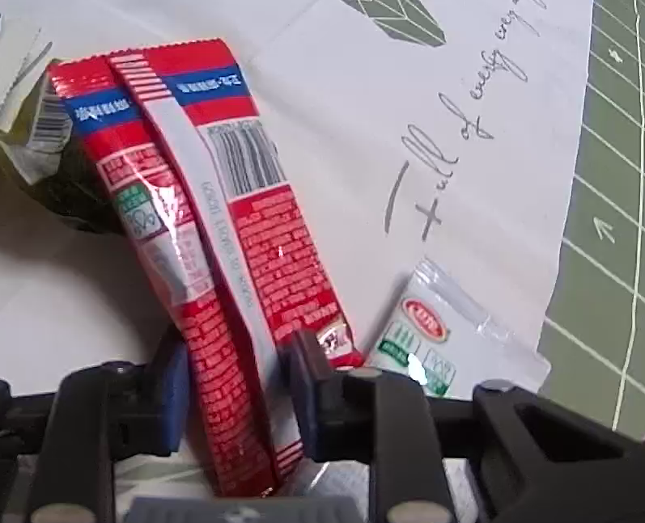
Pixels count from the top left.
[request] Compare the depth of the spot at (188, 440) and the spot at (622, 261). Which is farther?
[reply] the spot at (622, 261)
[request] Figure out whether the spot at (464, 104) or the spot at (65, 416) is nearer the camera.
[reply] the spot at (65, 416)
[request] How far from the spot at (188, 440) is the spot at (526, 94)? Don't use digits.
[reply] twenty-five centimetres
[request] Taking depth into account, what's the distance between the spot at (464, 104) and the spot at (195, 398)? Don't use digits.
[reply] nineteen centimetres
